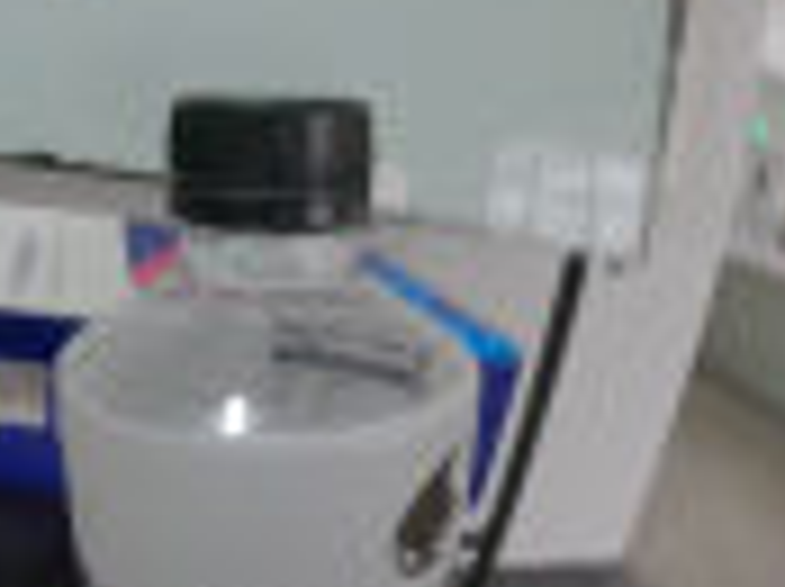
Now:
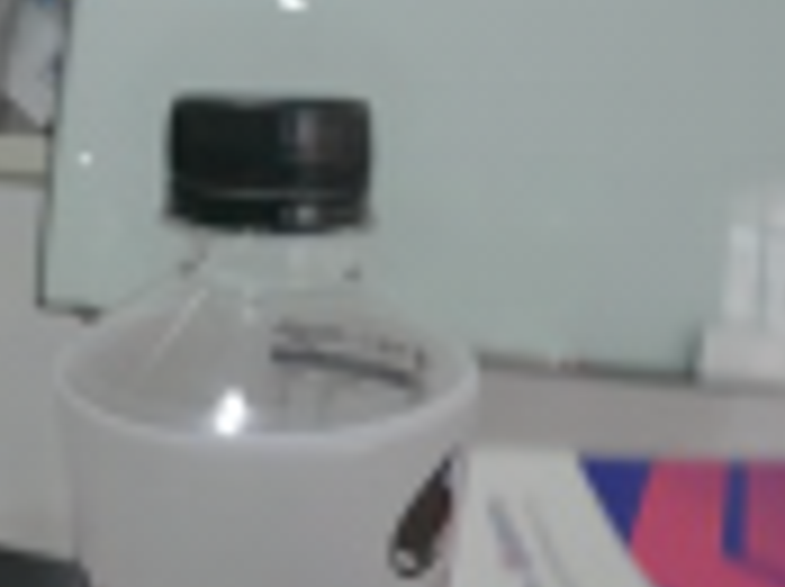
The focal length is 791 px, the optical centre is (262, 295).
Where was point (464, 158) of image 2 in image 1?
[87, 0]
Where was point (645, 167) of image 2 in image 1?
[255, 12]
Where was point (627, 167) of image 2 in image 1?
[237, 11]
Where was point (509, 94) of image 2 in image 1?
out of view
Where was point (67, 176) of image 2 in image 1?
out of view
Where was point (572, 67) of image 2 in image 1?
out of view
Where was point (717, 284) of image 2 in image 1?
hidden
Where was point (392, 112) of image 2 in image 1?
out of view
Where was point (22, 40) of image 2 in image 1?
out of view
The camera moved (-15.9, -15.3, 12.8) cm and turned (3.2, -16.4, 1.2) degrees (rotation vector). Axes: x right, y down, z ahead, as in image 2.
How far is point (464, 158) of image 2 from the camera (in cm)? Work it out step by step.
Same point in image 1: (87, 0)
Lens distortion: too large to triangulate
Estimated depth ≈ 76.6 cm
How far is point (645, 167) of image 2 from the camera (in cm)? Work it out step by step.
Same point in image 1: (255, 12)
Lens distortion: too large to triangulate
Estimated depth ≈ 74.8 cm
